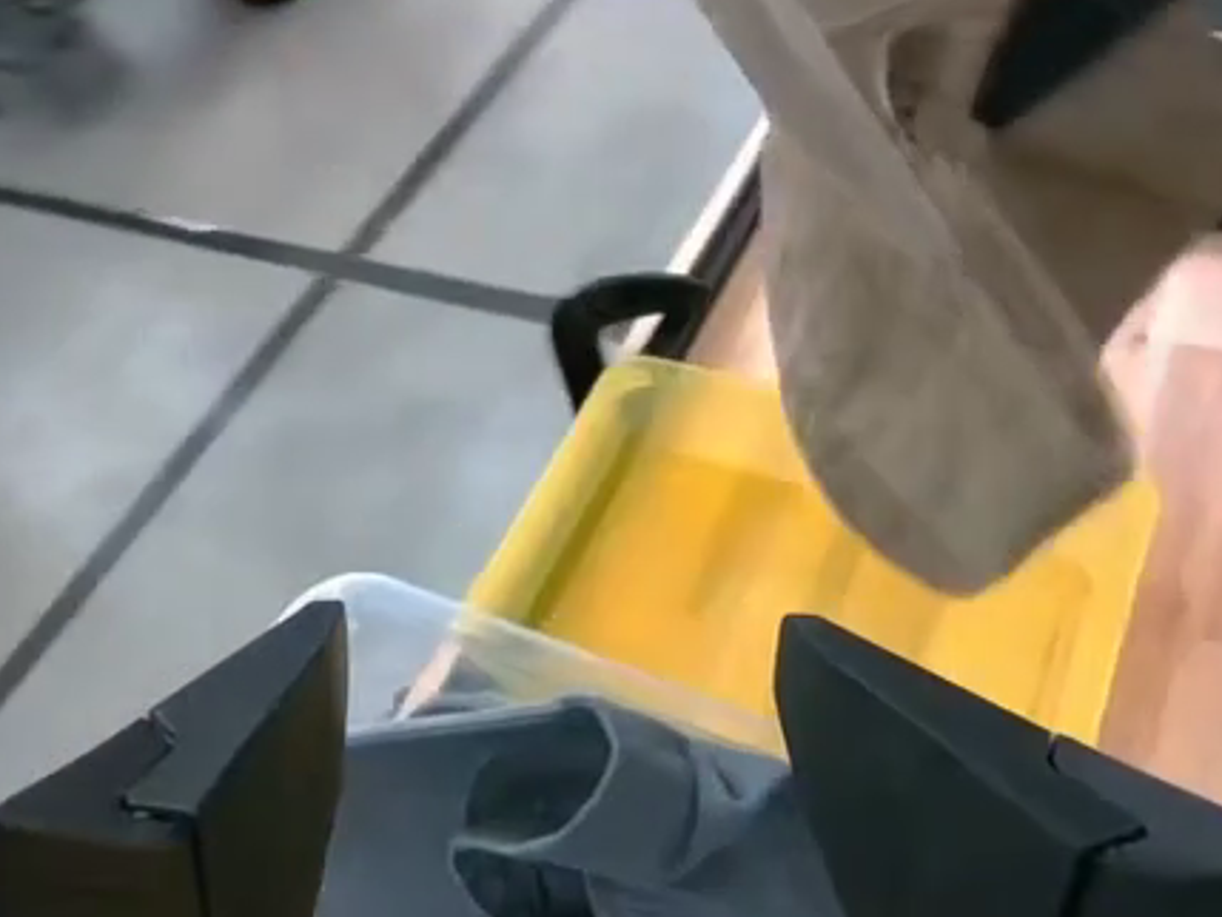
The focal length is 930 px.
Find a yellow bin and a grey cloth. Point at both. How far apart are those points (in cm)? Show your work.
Yellow bin: pixel (673, 545), depth ≈ 50.0 cm
Grey cloth: pixel (579, 864), depth ≈ 26.5 cm
Difference in the image plane ≈ 10.6 cm
Depth difference = 50.0 − 26.5 = 23.5 cm
Distance = √(difference in the image plane² + depth difference²) = √(10.6² + 23.5²) = 25.8 cm
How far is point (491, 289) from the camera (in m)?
2.085
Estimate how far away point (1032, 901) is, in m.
0.065
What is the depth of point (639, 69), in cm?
246.7
